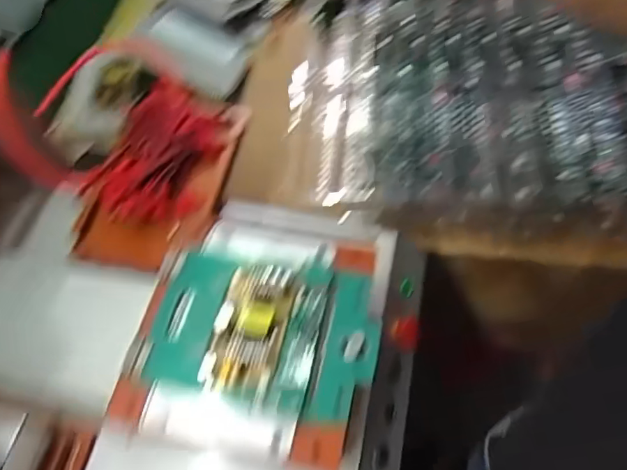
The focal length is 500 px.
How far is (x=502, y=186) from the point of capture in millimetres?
580

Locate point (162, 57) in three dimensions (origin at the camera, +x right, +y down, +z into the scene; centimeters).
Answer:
(-23.6, -27.8, 77.7)

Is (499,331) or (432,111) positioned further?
(499,331)

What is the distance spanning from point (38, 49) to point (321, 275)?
1.03 m

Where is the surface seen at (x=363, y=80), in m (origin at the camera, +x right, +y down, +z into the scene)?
(0.064, -0.200, 0.635)

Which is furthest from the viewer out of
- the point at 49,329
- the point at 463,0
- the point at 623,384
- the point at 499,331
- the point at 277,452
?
the point at 499,331

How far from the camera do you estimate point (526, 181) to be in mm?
579

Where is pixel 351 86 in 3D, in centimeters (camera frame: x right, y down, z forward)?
(5.0, -19.1, 62.9)

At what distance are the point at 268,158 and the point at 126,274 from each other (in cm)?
20.7

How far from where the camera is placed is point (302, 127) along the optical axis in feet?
2.08

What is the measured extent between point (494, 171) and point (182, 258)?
0.36 meters

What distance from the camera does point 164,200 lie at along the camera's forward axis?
21.94 inches

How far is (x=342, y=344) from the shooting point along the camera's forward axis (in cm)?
44.0

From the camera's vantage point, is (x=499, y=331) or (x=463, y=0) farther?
(x=499, y=331)

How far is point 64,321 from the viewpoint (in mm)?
529

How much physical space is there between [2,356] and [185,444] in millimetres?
218

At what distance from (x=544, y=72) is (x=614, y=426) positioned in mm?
397

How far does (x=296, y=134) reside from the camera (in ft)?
2.08

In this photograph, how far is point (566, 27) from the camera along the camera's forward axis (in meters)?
0.60

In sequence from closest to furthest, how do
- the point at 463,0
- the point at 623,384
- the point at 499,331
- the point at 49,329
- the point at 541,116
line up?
the point at 623,384 → the point at 49,329 → the point at 541,116 → the point at 463,0 → the point at 499,331

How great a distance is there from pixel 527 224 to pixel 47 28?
3.460 ft

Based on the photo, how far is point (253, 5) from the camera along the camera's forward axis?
851 millimetres

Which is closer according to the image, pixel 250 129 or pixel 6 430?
pixel 6 430
